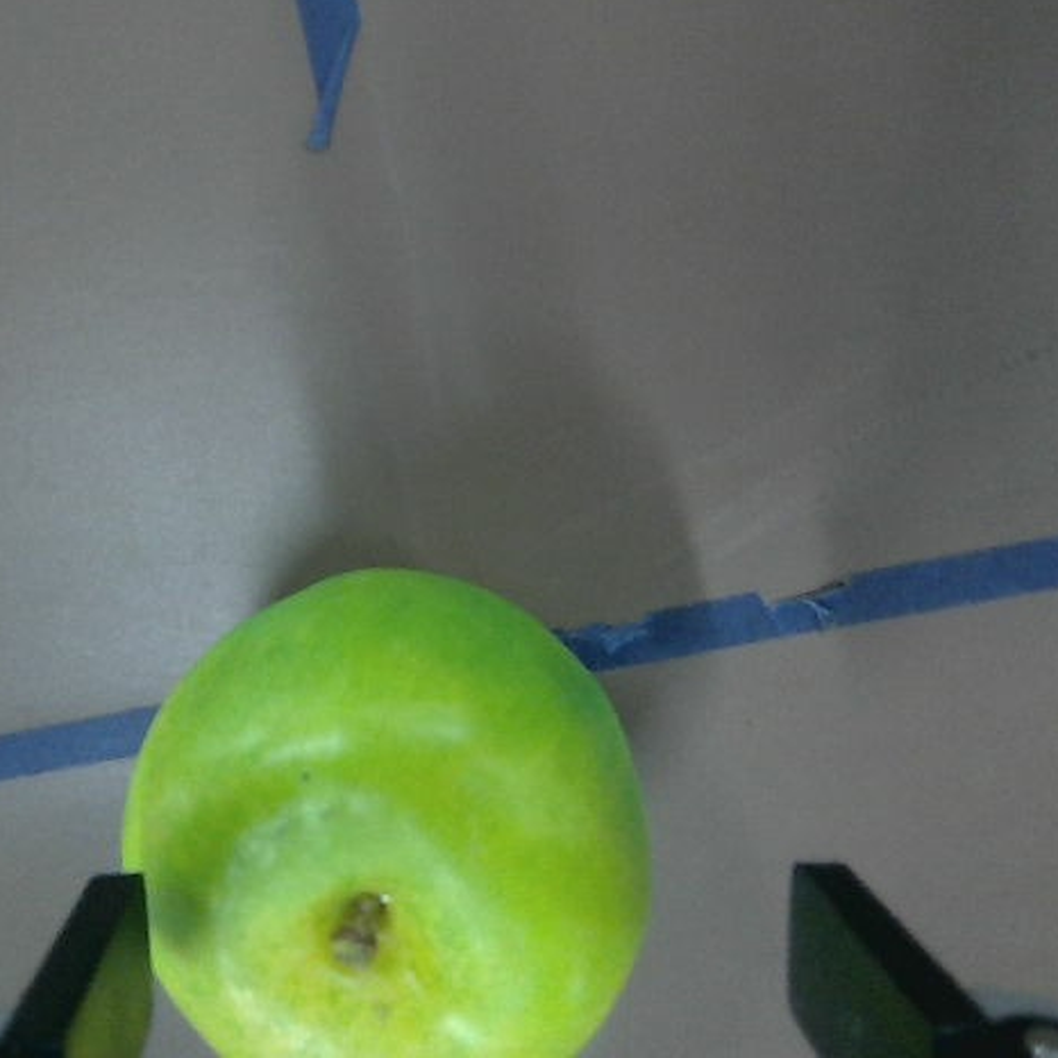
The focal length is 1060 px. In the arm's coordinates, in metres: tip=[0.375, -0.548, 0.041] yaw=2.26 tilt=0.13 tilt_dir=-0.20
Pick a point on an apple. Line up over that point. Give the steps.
Apple: pixel (387, 829)
Spot straight below the gripper: (461, 893)
Gap right in the image: about -0.010 m
Gap up in the image: about 0.018 m
Image right, in the arm's axes = (cos(yaw), sin(yaw)) = (cos(2.26), sin(2.26)) = (-0.636, 0.772)
Image up, in the arm's axes = (-sin(yaw), cos(yaw)) = (-0.772, -0.636)
Move = gap right * image right + gap up * image up = -0.010 * (-0.636, 0.772) + 0.018 * (-0.772, -0.636) = (-0.008, -0.019) m
Goal = tip + move = (0.375, -0.548) + (-0.008, -0.019) = (0.367, -0.567) m
Length of the move = sqrt((-0.008)^2 + (-0.019)^2) = 0.021 m
Lined up already (within 0.02 m)? 0.021 >= 0.02, so no
